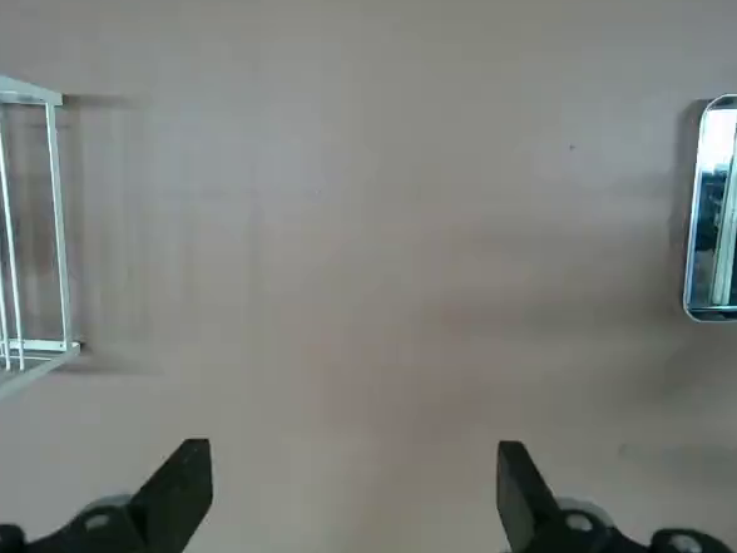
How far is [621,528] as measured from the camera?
2.113 ft

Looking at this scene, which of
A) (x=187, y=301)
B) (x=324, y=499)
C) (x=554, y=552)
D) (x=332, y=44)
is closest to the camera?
(x=554, y=552)

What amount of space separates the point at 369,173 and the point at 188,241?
0.234 metres

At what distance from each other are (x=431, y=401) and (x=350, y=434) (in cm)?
11.5

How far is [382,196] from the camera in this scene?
1.910ft

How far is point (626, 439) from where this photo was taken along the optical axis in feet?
2.045

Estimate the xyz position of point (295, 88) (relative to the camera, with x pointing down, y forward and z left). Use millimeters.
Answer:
(-216, 565, 84)

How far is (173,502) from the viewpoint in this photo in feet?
0.377

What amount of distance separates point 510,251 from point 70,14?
571 millimetres

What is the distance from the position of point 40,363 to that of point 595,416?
0.690m

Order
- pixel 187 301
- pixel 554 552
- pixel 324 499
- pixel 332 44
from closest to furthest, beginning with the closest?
pixel 554 552 < pixel 332 44 < pixel 187 301 < pixel 324 499

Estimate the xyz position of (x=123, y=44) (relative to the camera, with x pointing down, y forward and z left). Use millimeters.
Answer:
(-263, 563, 277)

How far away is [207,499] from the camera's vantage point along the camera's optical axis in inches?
5.37

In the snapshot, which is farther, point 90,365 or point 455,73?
point 90,365

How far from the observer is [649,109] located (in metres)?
0.557

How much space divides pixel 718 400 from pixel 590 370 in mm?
177

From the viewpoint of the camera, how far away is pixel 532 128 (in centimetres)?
56.4

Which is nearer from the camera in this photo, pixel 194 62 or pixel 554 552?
pixel 554 552

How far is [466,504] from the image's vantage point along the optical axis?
644mm

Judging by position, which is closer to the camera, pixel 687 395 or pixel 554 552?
pixel 554 552

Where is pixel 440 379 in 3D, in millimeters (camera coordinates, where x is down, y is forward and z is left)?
(132, 617, -92)

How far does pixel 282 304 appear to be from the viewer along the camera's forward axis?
60.7 centimetres

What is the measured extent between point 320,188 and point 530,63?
0.921 feet
